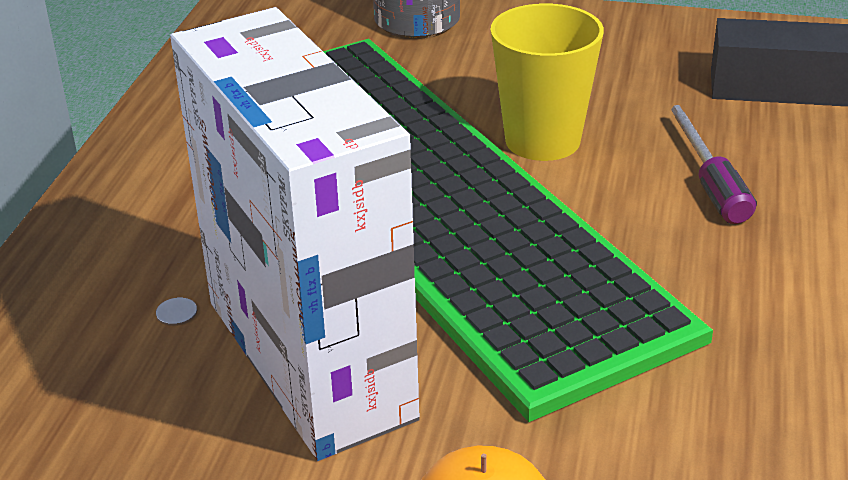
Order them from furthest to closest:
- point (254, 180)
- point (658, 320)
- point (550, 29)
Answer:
point (550, 29) > point (658, 320) > point (254, 180)

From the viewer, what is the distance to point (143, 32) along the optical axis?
2777 millimetres

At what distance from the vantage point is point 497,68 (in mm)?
922

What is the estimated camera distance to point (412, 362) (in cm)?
70.5

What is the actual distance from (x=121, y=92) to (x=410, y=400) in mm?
1979

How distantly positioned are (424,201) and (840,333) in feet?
0.92

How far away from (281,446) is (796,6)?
2.35m

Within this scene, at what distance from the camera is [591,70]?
91.0 cm

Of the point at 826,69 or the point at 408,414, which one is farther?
the point at 826,69

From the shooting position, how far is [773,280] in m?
0.83

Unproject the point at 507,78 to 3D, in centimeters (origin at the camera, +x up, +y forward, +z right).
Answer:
(11.3, 91.2, 5.8)

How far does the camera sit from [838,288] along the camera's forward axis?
82.0cm

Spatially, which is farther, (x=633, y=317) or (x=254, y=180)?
(x=633, y=317)

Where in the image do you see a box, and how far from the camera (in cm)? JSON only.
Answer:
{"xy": [303, 225], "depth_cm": 61.8}

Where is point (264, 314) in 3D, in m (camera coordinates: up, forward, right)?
(-0.041, 0.713, -0.087)

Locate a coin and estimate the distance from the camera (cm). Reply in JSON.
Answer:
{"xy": [176, 311], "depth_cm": 81.3}

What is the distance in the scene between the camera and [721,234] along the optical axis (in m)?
0.87

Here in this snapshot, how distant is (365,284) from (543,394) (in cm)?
13.5

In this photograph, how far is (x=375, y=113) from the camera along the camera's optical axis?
2.088 ft
